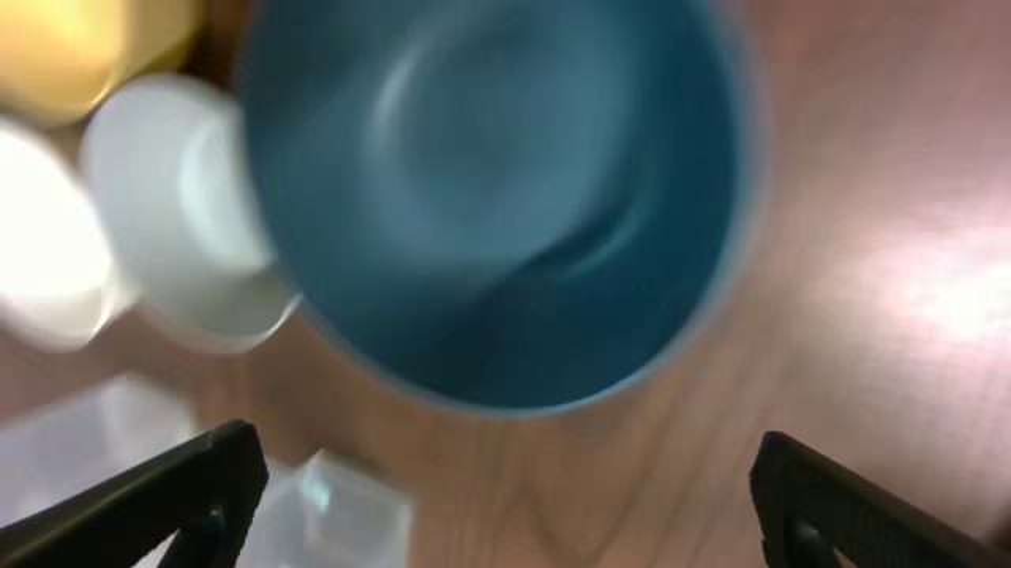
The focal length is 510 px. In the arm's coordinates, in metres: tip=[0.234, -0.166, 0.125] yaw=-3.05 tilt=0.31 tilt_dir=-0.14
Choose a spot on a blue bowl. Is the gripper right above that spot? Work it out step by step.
Blue bowl: at (496, 139)
Going straight down, the gripper lands at: (599, 259)
Gap right in the image ≈ -0.046 m
Gap up in the image ≈ 0.047 m
Image right, in the arm's axes = (cos(yaw), sin(yaw)) = (cos(-3.05), sin(-3.05)) = (-0.996, -0.091)
Image up, in the arm's axes = (-sin(yaw), cos(yaw)) = (0.091, -0.996)
Move = gap right × image right + gap up × image up = -0.046 × (-0.996, -0.091) + 0.047 × (0.091, -0.996) = (0.050, -0.043) m
New position = tip + move = (0.234, -0.166) + (0.050, -0.043) = (0.284, -0.209) m
Length of the move = √(0.050² + (-0.043)²) = 0.066 m
Lined up (within 0.02 m)? 0.066 ≥ 0.02, so no
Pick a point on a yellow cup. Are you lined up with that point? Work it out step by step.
Yellow cup: at (79, 44)
Going straight down, the gripper lands at: (599, 259)
Gap right in the image ≈ -0.268 m
Gap up in the image ≈ 0.087 m
Image right, in the arm's axes = (cos(yaw), sin(yaw)) = (cos(-3.05), sin(-3.05)) = (-0.996, -0.091)
Image up, in the arm's axes = (-sin(yaw), cos(yaw)) = (0.091, -0.996)
Move = gap right × image right + gap up × image up = -0.268 × (-0.996, -0.091) + 0.087 × (0.091, -0.996) = (0.275, -0.062) m
New position = tip + move = (0.234, -0.166) + (0.275, -0.062) = (0.509, -0.228) m
Length of the move = √(0.275² + (-0.062)²) = 0.282 m
Lined up (within 0.02 m)? 0.282 ≥ 0.02, so no
